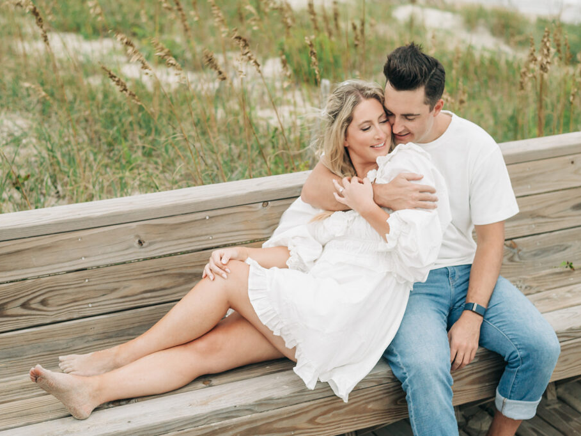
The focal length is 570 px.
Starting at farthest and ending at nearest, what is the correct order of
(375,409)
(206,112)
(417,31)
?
(417,31)
(206,112)
(375,409)

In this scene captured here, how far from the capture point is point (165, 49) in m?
2.17

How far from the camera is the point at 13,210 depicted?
2548 mm

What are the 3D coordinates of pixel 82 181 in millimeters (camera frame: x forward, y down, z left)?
(2561, -161, 927)

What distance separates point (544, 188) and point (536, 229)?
7.1 inches

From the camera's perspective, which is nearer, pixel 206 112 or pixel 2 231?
pixel 2 231

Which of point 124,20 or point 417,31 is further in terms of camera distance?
point 417,31

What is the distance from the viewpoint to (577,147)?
2504 mm

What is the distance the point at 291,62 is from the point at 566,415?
3.06m

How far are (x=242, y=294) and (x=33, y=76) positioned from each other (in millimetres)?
2488

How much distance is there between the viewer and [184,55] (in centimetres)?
401

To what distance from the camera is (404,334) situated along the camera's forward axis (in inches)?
70.5

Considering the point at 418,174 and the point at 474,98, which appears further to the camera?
the point at 474,98

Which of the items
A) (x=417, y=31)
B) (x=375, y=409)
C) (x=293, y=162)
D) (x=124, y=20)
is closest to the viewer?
(x=375, y=409)

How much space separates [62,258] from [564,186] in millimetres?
2093

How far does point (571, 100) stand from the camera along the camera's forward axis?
2701 mm

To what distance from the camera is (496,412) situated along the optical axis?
1.93 metres

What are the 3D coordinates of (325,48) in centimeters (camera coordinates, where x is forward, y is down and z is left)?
(378, -112, -23)

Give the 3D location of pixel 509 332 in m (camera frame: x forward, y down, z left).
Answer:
(1.84, 0.37, -0.70)

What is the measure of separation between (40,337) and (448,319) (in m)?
1.45

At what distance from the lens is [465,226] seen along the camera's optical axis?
2.05 meters

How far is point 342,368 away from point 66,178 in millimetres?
1713

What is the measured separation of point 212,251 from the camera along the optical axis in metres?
2.17
